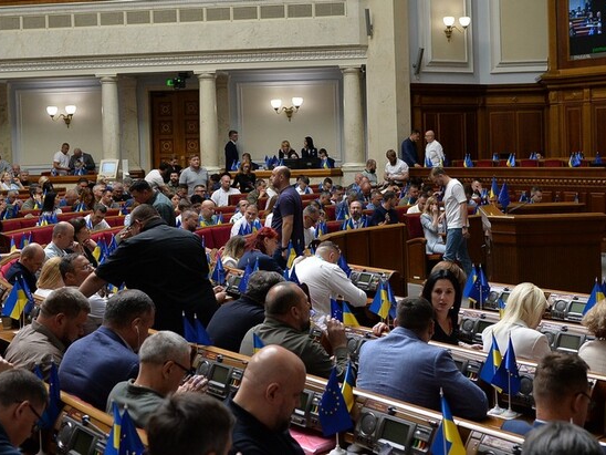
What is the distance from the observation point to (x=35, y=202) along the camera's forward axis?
16.0m

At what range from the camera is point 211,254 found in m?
9.72

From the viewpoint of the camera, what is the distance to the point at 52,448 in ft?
13.7

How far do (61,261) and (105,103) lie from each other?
50.5 ft

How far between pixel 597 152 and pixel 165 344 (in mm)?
17971

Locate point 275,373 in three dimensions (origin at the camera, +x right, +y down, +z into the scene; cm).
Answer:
(-9, 47, 326)

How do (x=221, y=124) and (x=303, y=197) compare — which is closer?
(x=303, y=197)

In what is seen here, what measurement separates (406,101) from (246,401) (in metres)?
18.3

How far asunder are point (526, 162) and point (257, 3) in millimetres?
6498

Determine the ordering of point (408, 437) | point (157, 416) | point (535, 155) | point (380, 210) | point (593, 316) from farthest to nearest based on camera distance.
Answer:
point (535, 155) → point (380, 210) → point (593, 316) → point (408, 437) → point (157, 416)

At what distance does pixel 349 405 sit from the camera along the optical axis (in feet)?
13.6

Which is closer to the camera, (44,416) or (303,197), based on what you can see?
(44,416)

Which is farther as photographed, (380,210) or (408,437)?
(380,210)

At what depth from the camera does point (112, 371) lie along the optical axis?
456cm

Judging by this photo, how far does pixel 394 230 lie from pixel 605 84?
999 centimetres

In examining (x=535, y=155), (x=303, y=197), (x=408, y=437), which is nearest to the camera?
(x=408, y=437)

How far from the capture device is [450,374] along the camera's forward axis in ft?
14.6

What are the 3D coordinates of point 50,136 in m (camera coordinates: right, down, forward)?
(-6.00, -2.15, 23.80)

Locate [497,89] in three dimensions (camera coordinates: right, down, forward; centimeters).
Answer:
(424, -302, 2202)

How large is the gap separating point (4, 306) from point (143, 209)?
1210 millimetres

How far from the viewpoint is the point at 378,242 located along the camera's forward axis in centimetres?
1187

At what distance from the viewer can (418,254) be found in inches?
519

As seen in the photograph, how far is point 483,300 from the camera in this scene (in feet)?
24.7
